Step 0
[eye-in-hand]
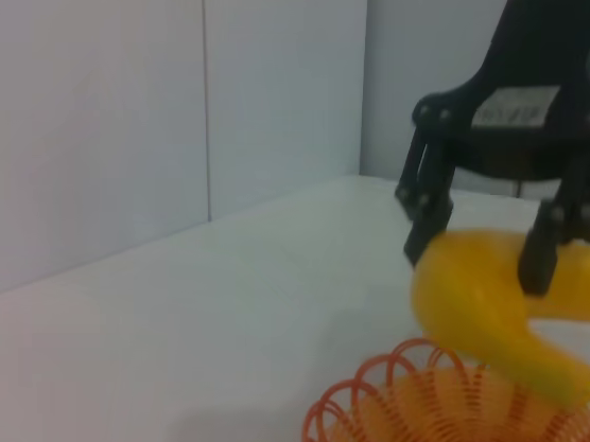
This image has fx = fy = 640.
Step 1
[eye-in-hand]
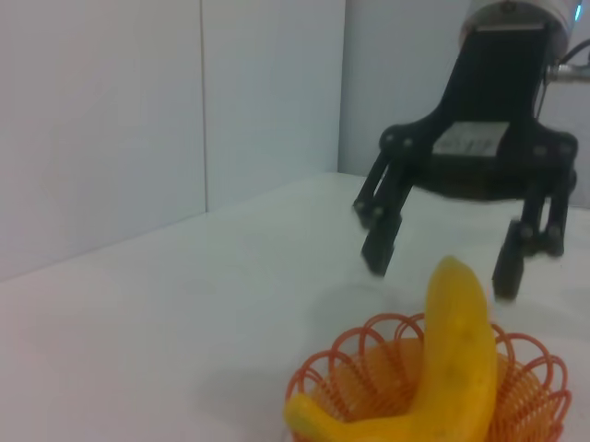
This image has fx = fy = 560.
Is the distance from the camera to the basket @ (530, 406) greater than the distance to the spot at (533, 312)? No
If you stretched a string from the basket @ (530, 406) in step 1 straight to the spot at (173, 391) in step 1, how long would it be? 228mm
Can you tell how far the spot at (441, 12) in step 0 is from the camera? 991mm
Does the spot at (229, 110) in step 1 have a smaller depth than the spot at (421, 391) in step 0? No
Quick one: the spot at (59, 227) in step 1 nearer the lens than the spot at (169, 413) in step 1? No
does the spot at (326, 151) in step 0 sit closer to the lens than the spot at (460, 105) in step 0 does No
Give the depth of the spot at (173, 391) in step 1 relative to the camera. 391mm
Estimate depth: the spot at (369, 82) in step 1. 1048mm
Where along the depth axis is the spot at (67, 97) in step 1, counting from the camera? 576mm
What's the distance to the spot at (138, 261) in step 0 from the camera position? 668mm
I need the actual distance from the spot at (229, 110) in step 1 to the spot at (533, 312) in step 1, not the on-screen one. 484mm
